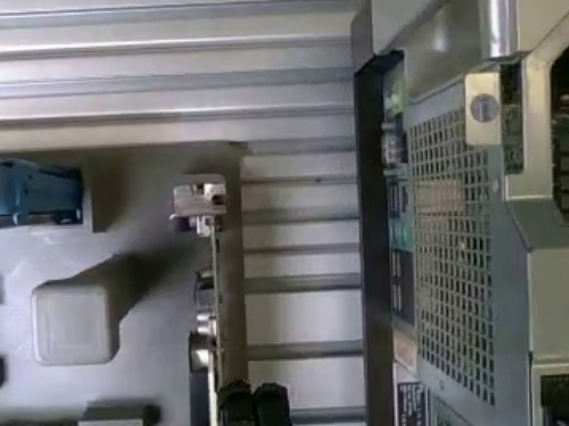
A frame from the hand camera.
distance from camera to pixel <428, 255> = 294 mm.
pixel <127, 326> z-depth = 342 mm.
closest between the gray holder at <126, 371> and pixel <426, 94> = Pixel <426, 94>.
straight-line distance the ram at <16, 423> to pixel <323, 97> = 255 mm.
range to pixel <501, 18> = 212 mm.
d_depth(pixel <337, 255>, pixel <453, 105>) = 111 mm.
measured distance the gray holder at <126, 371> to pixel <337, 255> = 138 mm.
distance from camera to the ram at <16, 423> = 332 mm.
